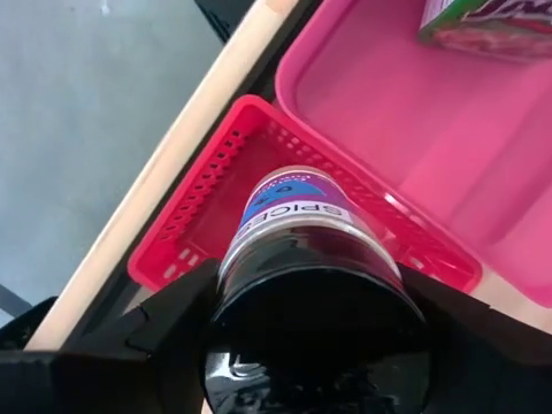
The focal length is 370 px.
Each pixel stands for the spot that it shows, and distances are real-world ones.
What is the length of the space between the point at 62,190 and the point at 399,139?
112.0 cm

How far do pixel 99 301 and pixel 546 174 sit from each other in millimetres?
304

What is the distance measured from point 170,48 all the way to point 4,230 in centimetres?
76.0

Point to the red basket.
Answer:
(186, 224)

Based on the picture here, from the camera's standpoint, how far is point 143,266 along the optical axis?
0.193m

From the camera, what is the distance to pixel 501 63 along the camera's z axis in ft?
0.751

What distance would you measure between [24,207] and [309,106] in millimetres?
1183

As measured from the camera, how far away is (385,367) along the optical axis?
0.069 m

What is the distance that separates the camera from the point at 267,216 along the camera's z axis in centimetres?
9.7

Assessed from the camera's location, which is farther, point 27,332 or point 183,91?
point 183,91

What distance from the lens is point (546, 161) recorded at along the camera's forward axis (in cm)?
23.9

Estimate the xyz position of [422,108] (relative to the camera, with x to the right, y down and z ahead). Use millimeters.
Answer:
(91, -61, 234)

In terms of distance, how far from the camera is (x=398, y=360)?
6.9 centimetres

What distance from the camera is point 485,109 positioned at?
23.4cm

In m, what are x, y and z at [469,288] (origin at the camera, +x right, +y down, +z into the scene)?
(0.100, 0.042, 0.194)

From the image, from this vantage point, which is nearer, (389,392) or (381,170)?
(389,392)

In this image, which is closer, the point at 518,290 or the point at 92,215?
the point at 518,290

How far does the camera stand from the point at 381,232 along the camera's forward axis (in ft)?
0.800

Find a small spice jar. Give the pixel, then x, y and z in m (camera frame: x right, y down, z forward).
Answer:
[294, 219], at (0.005, 0.003, 0.091)
